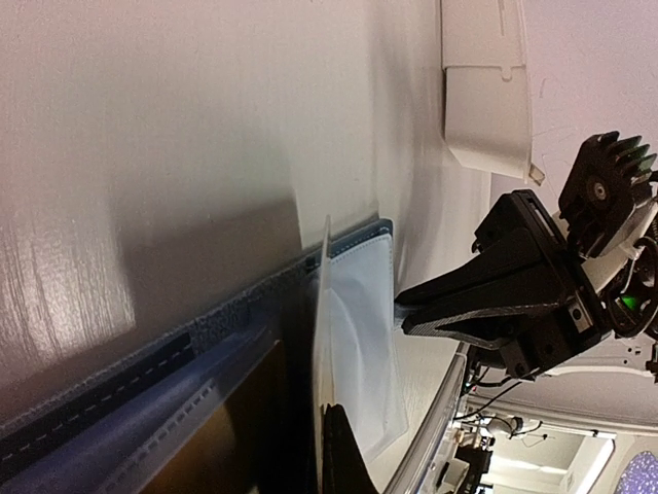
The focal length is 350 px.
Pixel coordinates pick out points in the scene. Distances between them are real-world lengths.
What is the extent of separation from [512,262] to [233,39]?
0.157 metres

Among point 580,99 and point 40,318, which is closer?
point 40,318

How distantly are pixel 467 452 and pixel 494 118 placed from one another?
194.4 centimetres

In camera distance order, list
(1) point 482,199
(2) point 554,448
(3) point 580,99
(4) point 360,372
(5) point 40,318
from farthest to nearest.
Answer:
(2) point 554,448
(3) point 580,99
(1) point 482,199
(4) point 360,372
(5) point 40,318

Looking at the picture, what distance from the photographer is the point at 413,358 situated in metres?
0.231

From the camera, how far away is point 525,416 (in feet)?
2.317

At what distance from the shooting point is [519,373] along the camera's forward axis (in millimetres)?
178

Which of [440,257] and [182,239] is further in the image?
[440,257]

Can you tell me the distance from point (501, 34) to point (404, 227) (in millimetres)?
159

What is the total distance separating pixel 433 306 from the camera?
0.159m

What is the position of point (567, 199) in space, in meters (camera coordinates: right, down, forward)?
(0.114, -0.019, 0.133)

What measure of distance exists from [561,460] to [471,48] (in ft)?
16.698

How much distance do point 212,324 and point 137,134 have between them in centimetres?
4.1

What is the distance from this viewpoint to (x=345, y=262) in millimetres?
113

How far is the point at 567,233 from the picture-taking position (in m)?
0.166

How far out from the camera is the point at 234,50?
0.067m

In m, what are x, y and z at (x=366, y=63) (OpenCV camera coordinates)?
(0.018, -0.066, 0.119)

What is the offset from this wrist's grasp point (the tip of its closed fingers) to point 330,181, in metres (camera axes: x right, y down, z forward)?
(0.004, -0.071, 0.014)

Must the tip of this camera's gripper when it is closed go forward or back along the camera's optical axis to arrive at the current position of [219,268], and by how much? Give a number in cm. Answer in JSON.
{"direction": "back", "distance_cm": 2.1}

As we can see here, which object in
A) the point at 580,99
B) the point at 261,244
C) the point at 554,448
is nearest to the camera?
the point at 261,244

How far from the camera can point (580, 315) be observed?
14.9 cm

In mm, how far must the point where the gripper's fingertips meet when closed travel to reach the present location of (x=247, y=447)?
25

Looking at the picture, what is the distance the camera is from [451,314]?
0.154 meters

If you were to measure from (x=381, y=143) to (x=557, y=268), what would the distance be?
11.2cm

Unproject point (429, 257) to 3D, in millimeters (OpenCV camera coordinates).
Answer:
(73, 11, 226)

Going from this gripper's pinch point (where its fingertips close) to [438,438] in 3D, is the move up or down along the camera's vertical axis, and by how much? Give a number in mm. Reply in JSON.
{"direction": "down", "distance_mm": 199}

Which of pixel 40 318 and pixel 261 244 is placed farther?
pixel 261 244
